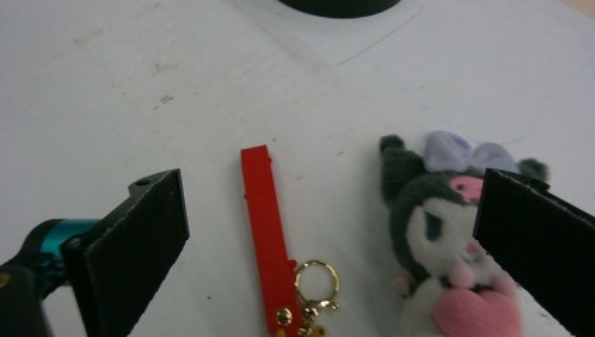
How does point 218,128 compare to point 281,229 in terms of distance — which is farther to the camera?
point 218,128

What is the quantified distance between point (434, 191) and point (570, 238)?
0.073m

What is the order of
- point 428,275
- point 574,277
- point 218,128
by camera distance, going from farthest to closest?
1. point 218,128
2. point 428,275
3. point 574,277

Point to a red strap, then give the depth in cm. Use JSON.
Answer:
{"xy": [267, 225], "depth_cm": 16.6}

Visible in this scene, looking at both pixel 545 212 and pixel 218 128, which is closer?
pixel 545 212

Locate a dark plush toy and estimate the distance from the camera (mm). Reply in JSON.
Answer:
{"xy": [439, 232], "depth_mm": 131}

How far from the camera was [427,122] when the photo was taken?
21.4 centimetres

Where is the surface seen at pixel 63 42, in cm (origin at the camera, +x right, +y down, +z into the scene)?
(-18.3, -9.8, 23.7)

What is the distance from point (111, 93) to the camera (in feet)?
0.705

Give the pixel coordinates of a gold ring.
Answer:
[316,280]

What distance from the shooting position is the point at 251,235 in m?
0.172

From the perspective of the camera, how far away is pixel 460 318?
0.369 ft

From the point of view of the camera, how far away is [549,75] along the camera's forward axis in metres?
0.242

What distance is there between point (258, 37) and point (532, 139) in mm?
217

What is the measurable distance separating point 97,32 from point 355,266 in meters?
0.263

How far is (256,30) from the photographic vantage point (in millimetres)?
251

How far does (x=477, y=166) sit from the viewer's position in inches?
5.83

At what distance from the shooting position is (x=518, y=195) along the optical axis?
0.078 metres

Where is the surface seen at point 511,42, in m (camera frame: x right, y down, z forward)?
(0.183, -0.107, 0.259)

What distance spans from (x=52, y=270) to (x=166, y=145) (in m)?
0.143
